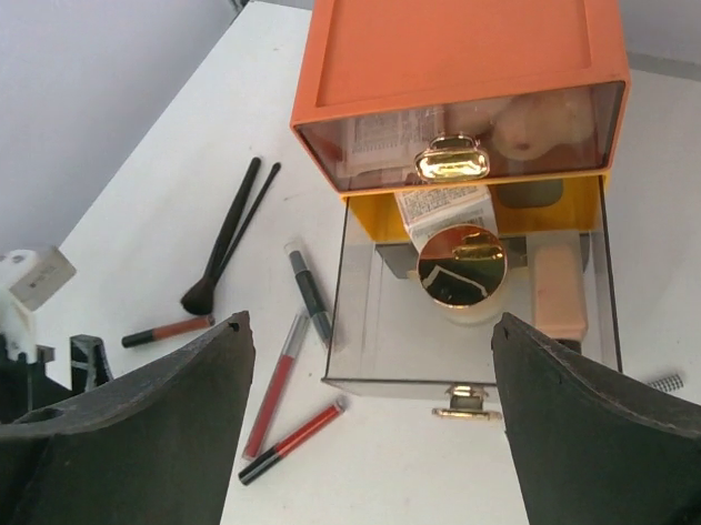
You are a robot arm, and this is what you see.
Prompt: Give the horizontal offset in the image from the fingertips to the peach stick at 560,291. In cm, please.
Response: right: 11.1

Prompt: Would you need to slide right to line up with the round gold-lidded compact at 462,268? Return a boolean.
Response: true

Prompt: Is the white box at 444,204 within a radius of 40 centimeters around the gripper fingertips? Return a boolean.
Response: true

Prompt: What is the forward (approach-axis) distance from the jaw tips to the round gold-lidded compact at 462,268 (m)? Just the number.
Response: 0.108

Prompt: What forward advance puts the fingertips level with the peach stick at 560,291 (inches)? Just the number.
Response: 3.4

